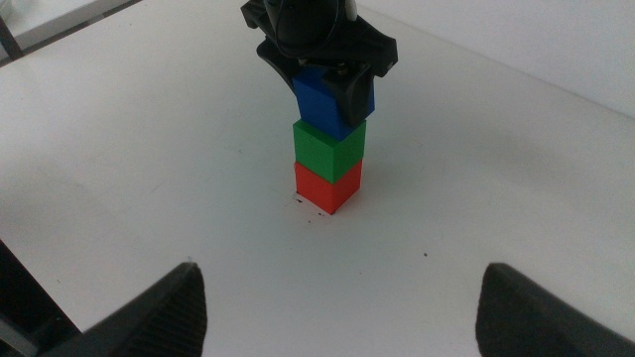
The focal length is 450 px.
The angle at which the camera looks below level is 49 degrees.
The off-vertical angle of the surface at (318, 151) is 3 degrees.
